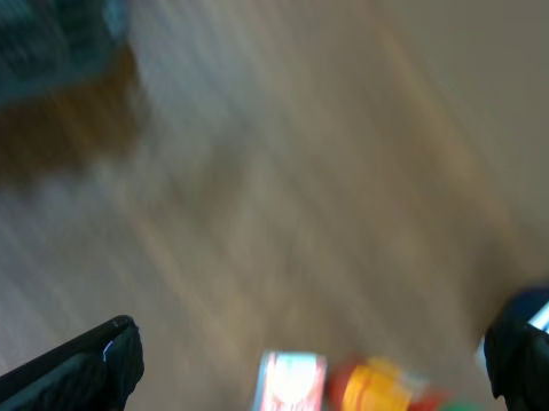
**Question:** By how much, and which way, is the basket seen at (33,44) off to the side of the gripper? Answer in a sentence.
**Answer:** The off-center distance of the basket seen at (33,44) from the gripper centerline is 19.4 centimeters to the left.

**Question:** Would the hand remain short of the basket seen at (33,44) following a 11 centimeters forward move along its axis? Reply YES or NO.
**Answer:** YES

**Question:** How much up or down, in gripper terms, separates the jaws' aim from the basket seen at (33,44)? Answer in a sentence.
**Answer:** For the arm to point straight at the basket seen at (33,44), its up/down shift in the gripper's own frame is 6.1 centimeters up.

